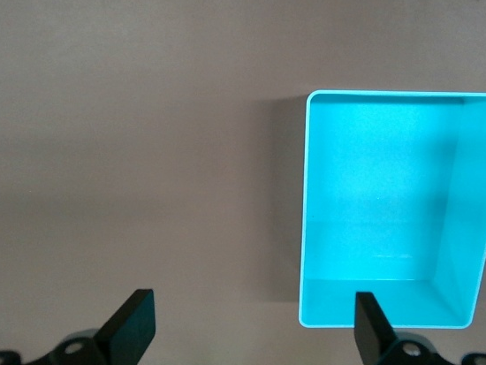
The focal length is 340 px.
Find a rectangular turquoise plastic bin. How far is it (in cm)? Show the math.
Location: (405, 168)
Opposite edges: (404, 326), (412, 92)
Apparent size = sqrt((412 - 404)^2 + (326 - 92)^2) = 234 px
True size ≈ 32.4 cm
Depth = focal length * true size / apparent size = 340 * 32.4 / 234 = 47.1 cm
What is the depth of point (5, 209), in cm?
52.6
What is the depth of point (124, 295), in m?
0.569
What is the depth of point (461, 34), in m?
0.452
